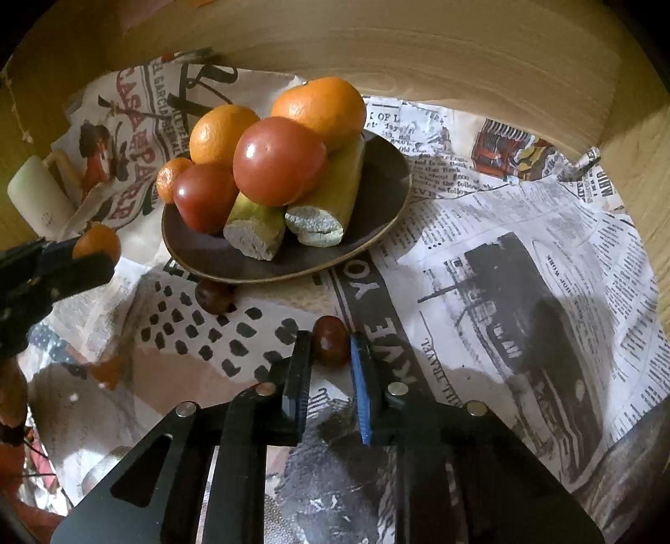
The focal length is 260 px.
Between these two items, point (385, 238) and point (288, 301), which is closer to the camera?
point (288, 301)

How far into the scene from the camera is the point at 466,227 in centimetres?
16.1

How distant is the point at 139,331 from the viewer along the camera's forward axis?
0.451 feet

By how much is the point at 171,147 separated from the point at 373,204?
266 millimetres

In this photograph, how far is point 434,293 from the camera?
5.47 inches

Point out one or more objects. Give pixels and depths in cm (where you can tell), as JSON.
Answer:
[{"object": "plate", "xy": [389, 197], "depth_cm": 16.1}, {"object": "white cylinder", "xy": [38, 201]}, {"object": "mandarin", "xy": [96, 242]}, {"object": "small dark red fruit", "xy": [331, 339], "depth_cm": 11.5}]

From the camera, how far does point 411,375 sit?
11.5 centimetres

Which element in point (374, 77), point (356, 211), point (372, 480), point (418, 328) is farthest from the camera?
point (374, 77)

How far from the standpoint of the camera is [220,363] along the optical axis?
0.405 ft

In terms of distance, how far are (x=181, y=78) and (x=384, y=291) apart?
294mm

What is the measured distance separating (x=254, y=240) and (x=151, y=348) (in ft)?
0.32

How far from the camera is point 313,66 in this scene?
0.23 metres

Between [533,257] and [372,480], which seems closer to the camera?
[372,480]

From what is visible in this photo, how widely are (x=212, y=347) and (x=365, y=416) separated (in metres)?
0.10

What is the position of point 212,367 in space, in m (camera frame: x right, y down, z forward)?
(-0.061, 0.048, 0.122)

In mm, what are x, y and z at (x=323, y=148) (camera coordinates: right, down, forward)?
(-2, -61, 112)

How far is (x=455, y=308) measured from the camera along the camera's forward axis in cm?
13.3

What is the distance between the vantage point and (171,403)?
0.361ft
